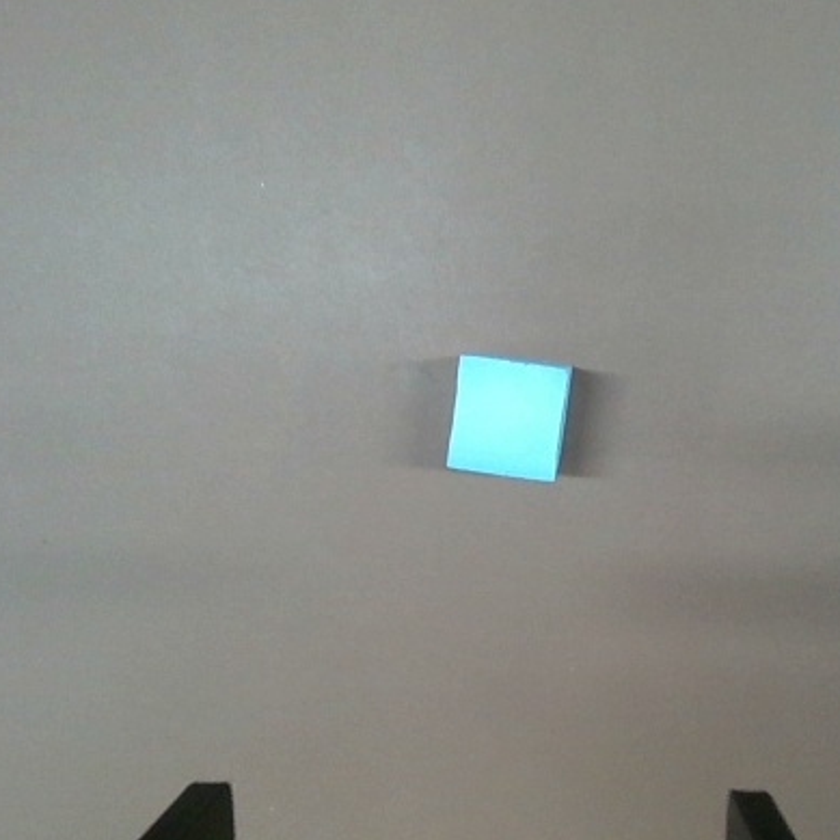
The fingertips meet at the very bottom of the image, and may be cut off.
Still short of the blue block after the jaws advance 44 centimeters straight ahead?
No.
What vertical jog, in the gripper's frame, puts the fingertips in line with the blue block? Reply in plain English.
10.0 centimeters up in the wrist view.
